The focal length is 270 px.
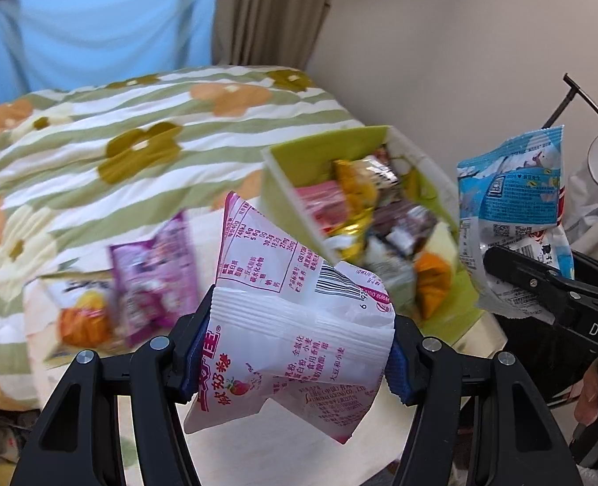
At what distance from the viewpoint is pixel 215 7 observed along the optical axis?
87.3cm

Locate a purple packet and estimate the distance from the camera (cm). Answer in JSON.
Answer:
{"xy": [156, 278], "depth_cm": 24.3}

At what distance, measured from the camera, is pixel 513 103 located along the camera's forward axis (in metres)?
0.592

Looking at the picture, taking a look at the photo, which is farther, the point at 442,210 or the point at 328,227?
the point at 442,210

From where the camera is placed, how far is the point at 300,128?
2.961 feet

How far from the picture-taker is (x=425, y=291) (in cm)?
35.5

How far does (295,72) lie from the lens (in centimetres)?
118.2

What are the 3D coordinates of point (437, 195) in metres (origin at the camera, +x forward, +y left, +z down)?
(0.401, -0.227, -0.074)

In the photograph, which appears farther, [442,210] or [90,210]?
[90,210]

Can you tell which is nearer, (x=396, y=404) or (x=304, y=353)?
(x=304, y=353)

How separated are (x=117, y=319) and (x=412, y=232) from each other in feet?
1.295

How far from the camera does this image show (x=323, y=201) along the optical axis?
1.217 feet

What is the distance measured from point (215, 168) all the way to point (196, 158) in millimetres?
67

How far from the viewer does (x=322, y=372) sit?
0.082 meters

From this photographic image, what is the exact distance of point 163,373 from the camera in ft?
0.220

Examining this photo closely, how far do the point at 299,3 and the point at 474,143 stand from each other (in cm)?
111.8

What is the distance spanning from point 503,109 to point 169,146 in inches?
42.23

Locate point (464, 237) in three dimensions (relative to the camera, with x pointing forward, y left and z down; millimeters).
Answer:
(151, -105, -2)
